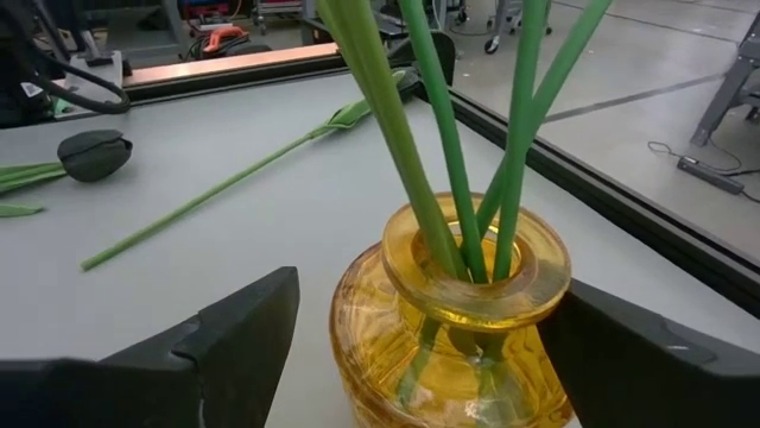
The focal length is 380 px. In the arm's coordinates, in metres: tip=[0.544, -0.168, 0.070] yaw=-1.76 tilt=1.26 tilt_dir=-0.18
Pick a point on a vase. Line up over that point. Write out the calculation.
Vase: at (451, 321)
Where the gripper would land: (419, 281)
Gap right in the picture ≈ 0.005 m
Gap up in the picture ≈ -0.022 m
Picture right, in the arm's axes = (cos(yaw), sin(yaw)) = (cos(-1.76), sin(-1.76)) = (-0.188, -0.982)
Picture up, in the arm's axes = (-sin(yaw), cos(yaw)) = (0.982, -0.188)
Move = gap right × picture right + gap up × picture up = 0.005 × (-0.188, -0.982) + (-0.022) × (0.982, -0.188) = (-0.023, -0.001) m
Target = tip + move = (0.544, -0.168) + (-0.023, -0.001) = (0.521, -0.169) m
Length of the move = √((-0.023)² + (-0.001)²) = 0.023 m
Lined up to begin with (within 0.02 m)? 0.023 ≥ 0.02, so no
